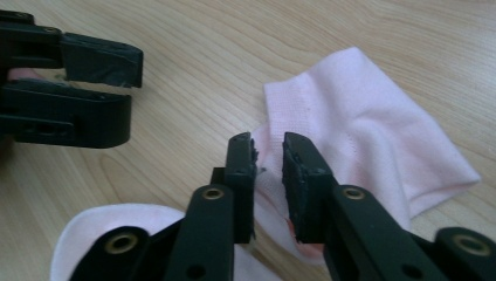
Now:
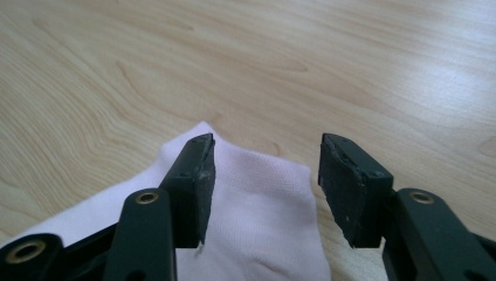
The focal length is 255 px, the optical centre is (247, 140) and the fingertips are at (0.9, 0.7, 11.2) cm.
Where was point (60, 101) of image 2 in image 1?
out of view
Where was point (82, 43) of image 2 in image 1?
out of view
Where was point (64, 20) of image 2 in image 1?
out of view
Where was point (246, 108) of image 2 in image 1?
out of view
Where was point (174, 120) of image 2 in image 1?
[444, 1]
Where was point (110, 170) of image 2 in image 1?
[395, 40]
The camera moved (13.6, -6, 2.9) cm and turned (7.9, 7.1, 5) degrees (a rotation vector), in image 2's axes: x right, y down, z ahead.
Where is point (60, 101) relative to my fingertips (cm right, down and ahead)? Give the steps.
In image 1: out of view, so can't triangulate
Estimated depth ≈ 16.8 cm
Right of the camera ≈ -12.5 cm
Down from the camera ≈ -2.6 cm
Offset = (right, down, depth) - fingertips = (-12.5, -2.6, 16.8) - (0.9, 0.7, 11.2) = (-13.4, -3.3, 5.6) cm
Would the fingertips close on that exact spot? no
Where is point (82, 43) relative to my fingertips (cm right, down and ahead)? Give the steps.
In image 1: out of view, so can't triangulate
Estimated depth ≈ 20.1 cm
Right of the camera ≈ -13.2 cm
Down from the camera ≈ -7.7 cm
Offset = (right, down, depth) - fingertips = (-13.2, -7.7, 20.1) - (0.9, 0.7, 11.2) = (-14.1, -8.4, 8.9) cm
Would the fingertips close on that exact spot? no
